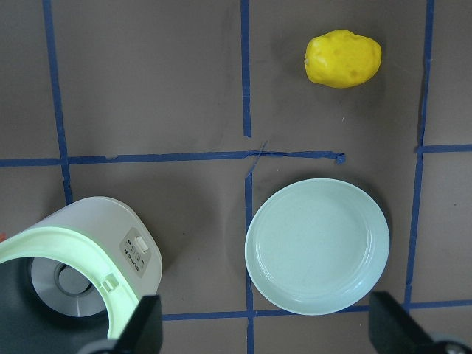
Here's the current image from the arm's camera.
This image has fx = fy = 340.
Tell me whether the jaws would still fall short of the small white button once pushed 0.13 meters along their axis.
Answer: Yep.
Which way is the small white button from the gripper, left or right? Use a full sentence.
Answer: In the photo, the small white button is found to the left of the gripper.
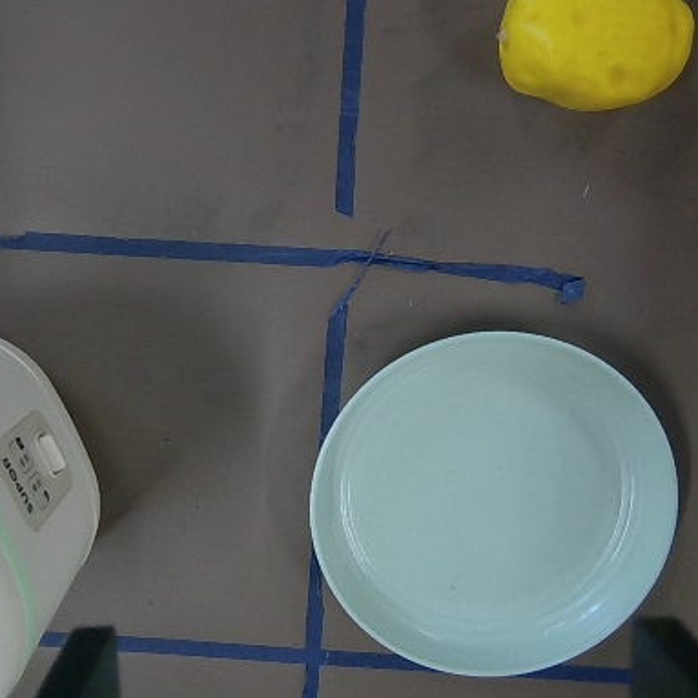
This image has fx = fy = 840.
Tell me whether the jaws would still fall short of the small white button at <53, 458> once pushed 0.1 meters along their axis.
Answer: Yep.
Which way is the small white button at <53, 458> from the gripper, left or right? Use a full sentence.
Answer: In the photo, the small white button at <53, 458> is found to the left of the gripper.
